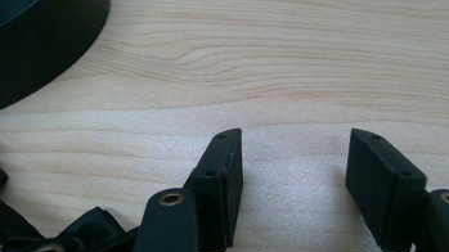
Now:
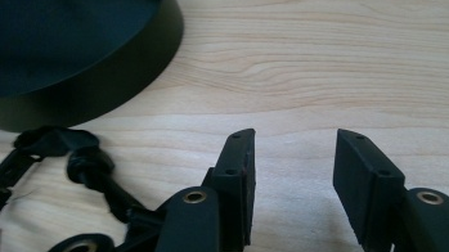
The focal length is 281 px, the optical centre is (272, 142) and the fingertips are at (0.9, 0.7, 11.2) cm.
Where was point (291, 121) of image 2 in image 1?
[236, 116]
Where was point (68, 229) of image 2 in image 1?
out of view
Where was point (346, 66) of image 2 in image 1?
[299, 52]
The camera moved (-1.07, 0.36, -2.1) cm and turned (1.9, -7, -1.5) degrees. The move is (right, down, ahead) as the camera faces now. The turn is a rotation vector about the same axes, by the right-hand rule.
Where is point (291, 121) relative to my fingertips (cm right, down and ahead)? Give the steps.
Match in image 1: (236, 116)
Lens distortion: small
Corrected for the turn = (236, 116) rotated by (-1.9, 7, 1.5) degrees = (271, 125)
Disparity in x = 271 − 291 = -20 px
Pixels from centre = 271 − 272 = -1 px
Depth = (focal length × move right − pixels from centre × move ahead) / disparity = (281 × (-1.07) − (-1) × (-2.1)) / (-20) = (-300.67 − 2.1) / (-20) = -302.77 / (-20) = 15.1 cm
Right of the camera = (x − centre x) × depth / focal length = (291 − 272) × 15.1 / 281 = 1.0 cm
Down from the camera = (y − centre y) × depth / focal length = (121 − 142) × 15.1 / 281 = -1.1 cm
Offset = (right, down, depth) − fingertips = (1.0, -1.1, 15.1) − (0.9, 0.7, 11.2) = (0.1, -1.8, 3.9) cm
Between the fingers? no
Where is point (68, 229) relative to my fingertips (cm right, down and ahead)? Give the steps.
Match in image 1: out of view, so can't triangulate
Estimated depth ≈ 12.8 cm
Right of the camera = (x − centre x) × depth / focal length = (68 − 272) × 12.8 / 281 = -9.3 cm
Down from the camera = (y − centre y) × depth / focal length = (229 − 142) × 12.8 / 281 = 4.0 cm
Offset = (right, down, depth) − fingertips = (-9.3, 4.0, 12.8) − (0.9, 0.7, 11.2) = (-10.2, 3.3, 1.6) cm
Between the fingers? no
